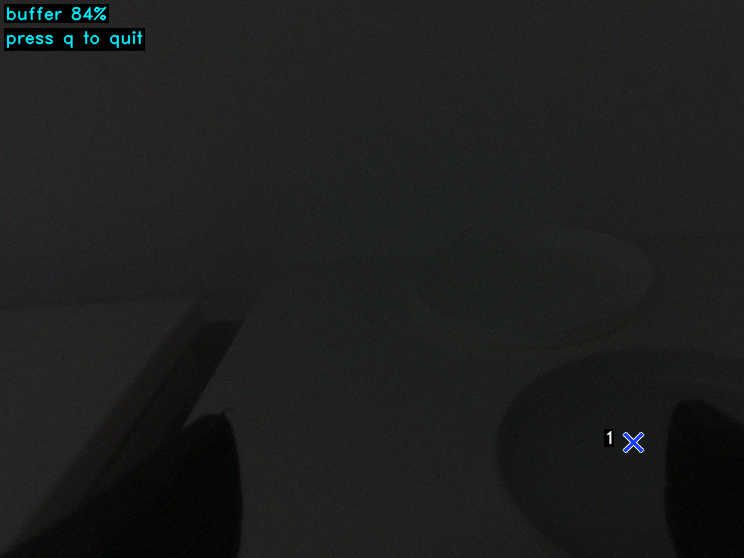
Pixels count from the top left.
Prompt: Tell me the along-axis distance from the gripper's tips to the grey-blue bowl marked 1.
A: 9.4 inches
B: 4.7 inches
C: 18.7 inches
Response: A: 9.4 inches

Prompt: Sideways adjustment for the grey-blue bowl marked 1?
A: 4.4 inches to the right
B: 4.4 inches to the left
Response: A: 4.4 inches to the right

